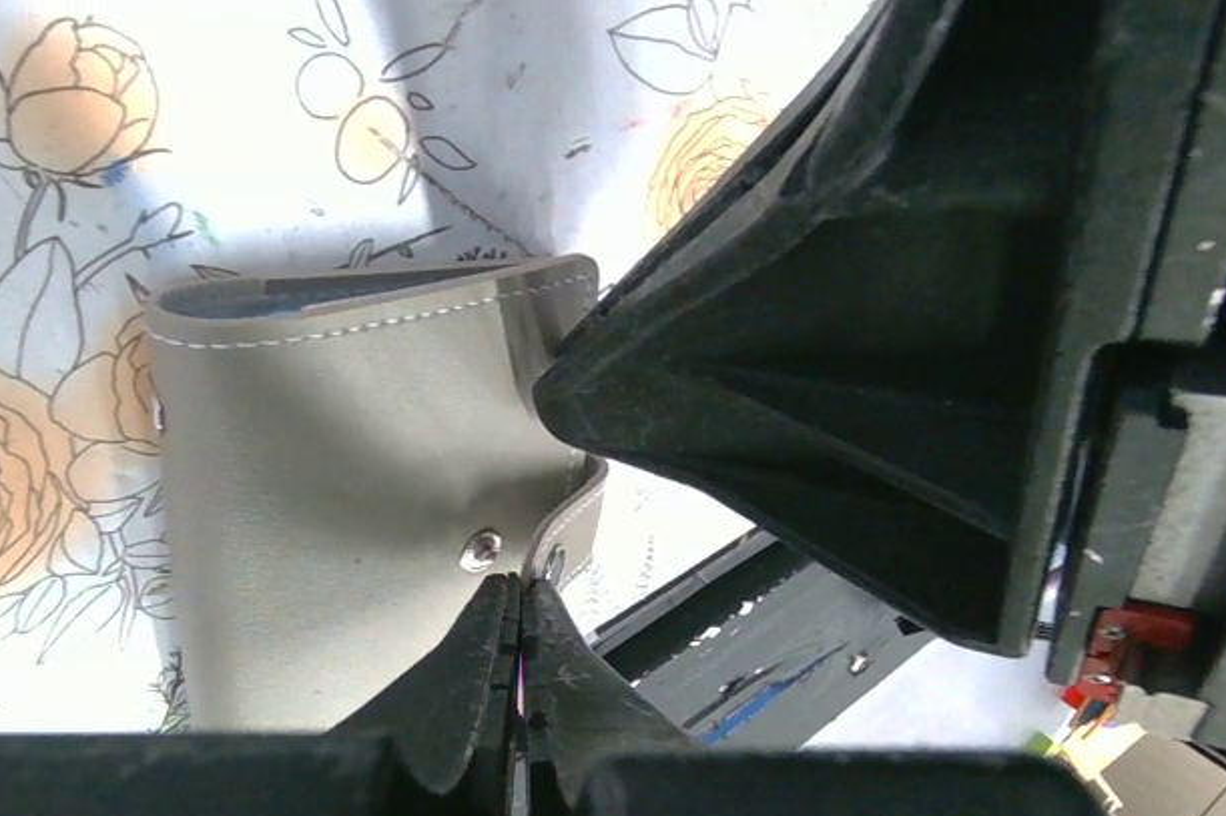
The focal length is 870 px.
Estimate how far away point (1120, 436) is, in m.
0.071
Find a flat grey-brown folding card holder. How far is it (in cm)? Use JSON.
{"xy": [338, 498], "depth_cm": 13.2}
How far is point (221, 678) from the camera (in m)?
0.142
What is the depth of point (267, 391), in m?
0.117
